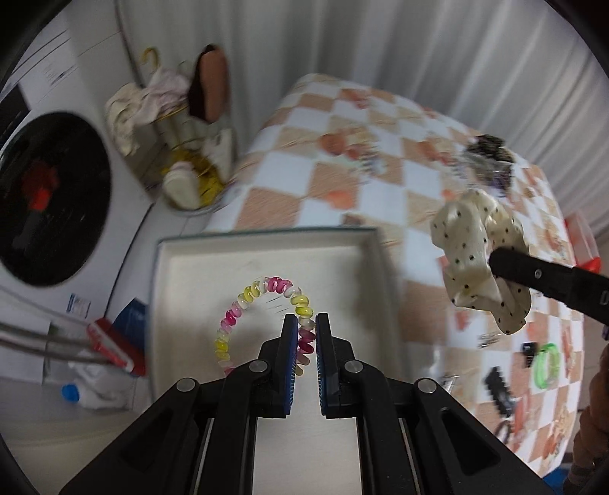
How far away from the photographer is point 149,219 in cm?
86.2

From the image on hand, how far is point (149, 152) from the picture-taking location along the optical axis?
934 mm

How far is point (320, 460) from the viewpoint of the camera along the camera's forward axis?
15.5cm

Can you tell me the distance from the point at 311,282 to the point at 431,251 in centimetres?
15.2

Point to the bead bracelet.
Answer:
(263, 300)

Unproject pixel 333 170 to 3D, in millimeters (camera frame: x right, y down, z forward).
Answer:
(35, -116, 288)

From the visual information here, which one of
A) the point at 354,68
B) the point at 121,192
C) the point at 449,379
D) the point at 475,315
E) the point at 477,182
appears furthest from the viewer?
the point at 121,192

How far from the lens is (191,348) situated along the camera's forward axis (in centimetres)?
18.3

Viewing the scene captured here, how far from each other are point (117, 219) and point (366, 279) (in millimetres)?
893

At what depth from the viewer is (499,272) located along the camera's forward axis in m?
0.11

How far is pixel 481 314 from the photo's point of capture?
228 millimetres

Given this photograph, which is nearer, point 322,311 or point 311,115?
point 322,311

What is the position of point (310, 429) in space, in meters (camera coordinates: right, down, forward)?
(0.003, 0.148, 0.167)

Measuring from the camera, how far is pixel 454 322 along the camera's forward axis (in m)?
0.22

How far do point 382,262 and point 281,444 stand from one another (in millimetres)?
190

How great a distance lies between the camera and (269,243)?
0.730ft

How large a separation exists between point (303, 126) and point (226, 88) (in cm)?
52.3

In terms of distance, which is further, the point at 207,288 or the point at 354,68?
the point at 354,68

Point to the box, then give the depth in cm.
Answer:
(266, 243), 22.2 cm
